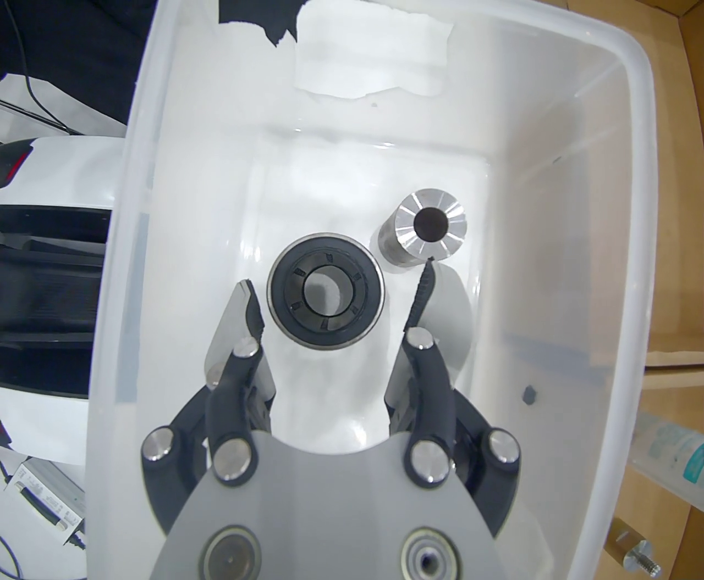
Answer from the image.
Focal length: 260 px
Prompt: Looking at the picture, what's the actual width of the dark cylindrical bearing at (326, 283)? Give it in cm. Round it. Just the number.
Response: 5

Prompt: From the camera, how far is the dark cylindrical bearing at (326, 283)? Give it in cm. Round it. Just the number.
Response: 12

